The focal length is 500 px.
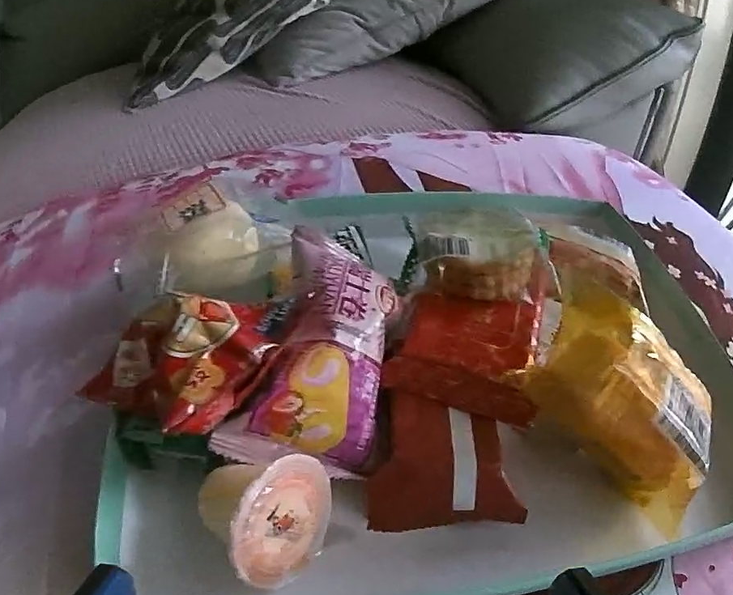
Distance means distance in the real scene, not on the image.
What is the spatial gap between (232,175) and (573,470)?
32.1cm

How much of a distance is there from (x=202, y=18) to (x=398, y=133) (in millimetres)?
269

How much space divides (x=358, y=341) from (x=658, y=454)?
12.0cm

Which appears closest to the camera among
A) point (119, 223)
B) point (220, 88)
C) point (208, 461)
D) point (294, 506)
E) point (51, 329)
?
point (294, 506)

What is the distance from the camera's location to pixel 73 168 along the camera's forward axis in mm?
434

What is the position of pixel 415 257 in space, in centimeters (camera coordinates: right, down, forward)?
(2.1, -1.8, 21.5)

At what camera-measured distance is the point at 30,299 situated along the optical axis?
10.92 inches

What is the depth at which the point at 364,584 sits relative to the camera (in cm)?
15.5

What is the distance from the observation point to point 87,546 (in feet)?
0.527

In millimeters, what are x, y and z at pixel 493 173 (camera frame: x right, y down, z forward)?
(103, -106, 395)

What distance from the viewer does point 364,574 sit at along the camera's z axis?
15.8 centimetres

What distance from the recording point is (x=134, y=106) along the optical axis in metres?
0.506

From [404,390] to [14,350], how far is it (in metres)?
0.230

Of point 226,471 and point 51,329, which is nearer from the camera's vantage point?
point 226,471

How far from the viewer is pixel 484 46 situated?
54.2 cm

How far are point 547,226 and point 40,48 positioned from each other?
0.975m

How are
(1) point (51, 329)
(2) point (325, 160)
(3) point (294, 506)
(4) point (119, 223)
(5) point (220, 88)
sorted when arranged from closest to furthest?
(3) point (294, 506) → (1) point (51, 329) → (4) point (119, 223) → (2) point (325, 160) → (5) point (220, 88)

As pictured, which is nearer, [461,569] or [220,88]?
[461,569]

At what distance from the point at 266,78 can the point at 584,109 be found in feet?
1.149

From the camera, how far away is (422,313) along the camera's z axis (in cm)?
20.6

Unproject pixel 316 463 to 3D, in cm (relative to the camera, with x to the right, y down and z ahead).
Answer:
(-1.7, 5.7, 16.4)

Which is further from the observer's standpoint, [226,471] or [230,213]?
[230,213]

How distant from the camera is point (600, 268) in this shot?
0.248 m
